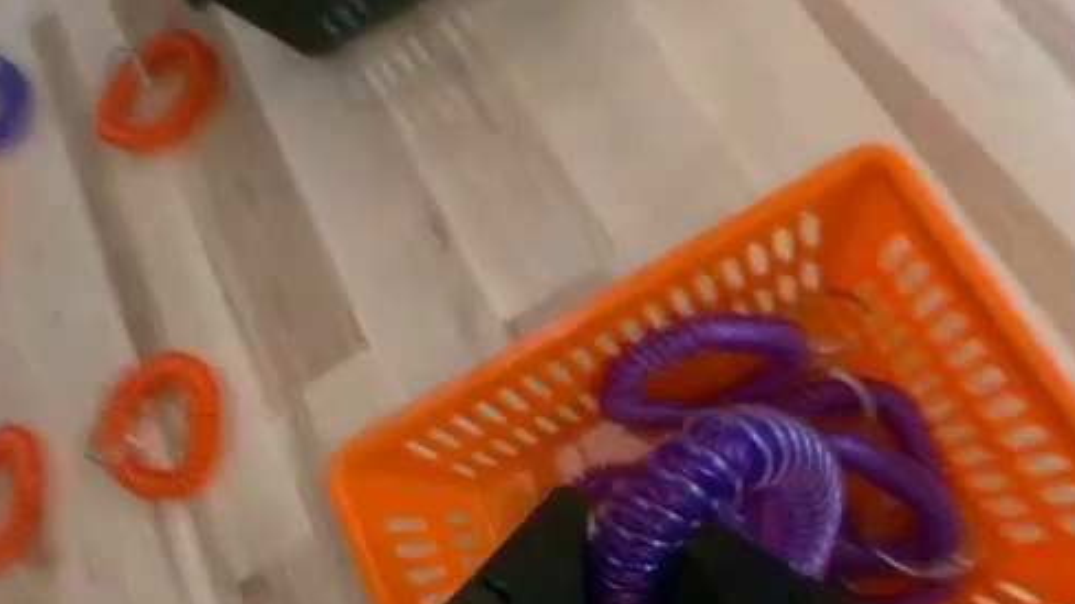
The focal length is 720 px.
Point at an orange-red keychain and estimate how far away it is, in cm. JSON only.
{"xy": [177, 371], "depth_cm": 25.9}
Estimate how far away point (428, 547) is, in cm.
19.1
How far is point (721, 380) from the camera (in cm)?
20.0
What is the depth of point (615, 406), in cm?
19.2
